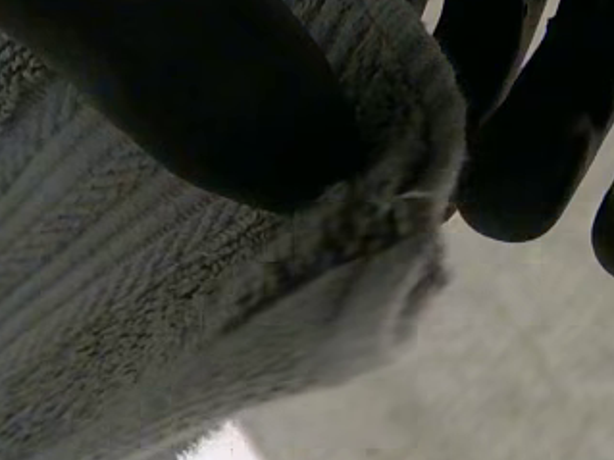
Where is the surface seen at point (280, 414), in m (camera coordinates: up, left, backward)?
(-0.192, 0.027, -0.785)

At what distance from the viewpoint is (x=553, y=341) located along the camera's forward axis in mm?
684

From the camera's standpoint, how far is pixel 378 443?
0.748 m

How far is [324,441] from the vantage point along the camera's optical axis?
0.769m

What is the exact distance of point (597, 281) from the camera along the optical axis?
2.197 feet

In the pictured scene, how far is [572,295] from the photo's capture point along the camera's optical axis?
0.678 metres

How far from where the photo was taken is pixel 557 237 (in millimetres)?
681

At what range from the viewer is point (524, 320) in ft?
2.276

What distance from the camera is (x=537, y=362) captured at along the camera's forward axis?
69.0 centimetres

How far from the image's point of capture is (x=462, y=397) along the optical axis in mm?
716
